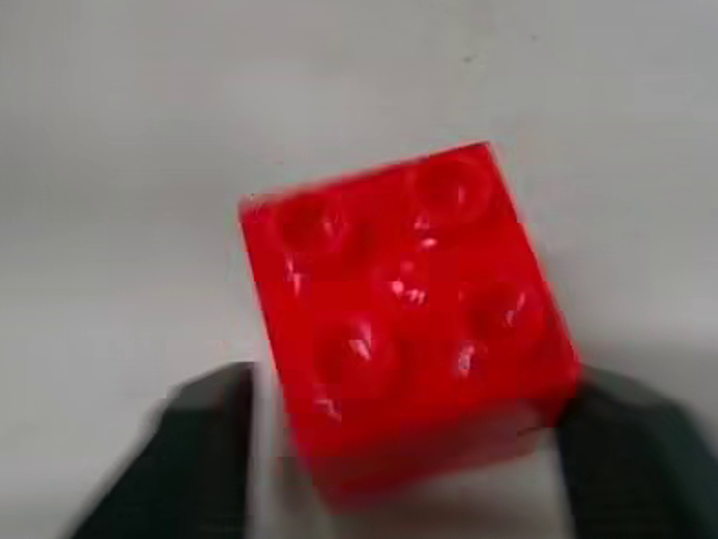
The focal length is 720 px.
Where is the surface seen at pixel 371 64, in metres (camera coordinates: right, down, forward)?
(0.002, -0.040, 0.142)

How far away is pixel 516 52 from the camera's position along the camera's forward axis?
0.471ft

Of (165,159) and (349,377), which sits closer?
(349,377)

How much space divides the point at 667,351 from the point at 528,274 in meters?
0.037

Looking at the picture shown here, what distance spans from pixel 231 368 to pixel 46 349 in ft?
0.116

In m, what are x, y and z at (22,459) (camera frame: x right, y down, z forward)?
(-0.052, 0.029, 0.107)

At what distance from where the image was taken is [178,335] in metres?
0.115

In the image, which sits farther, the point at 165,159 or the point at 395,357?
the point at 165,159

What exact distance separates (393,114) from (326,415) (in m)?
0.072

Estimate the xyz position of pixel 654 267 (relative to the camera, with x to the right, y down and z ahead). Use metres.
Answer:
(0.048, 0.000, 0.119)

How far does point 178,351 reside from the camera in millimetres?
114

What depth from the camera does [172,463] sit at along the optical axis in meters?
0.076

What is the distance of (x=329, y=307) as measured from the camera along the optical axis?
87 millimetres

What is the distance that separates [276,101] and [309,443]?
7.7 cm

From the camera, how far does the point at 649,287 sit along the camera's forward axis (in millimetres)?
117

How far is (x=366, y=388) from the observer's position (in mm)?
83

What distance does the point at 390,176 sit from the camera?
0.094m

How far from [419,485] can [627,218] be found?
0.058 meters

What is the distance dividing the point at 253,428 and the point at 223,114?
0.205 ft

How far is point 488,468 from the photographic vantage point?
101 mm
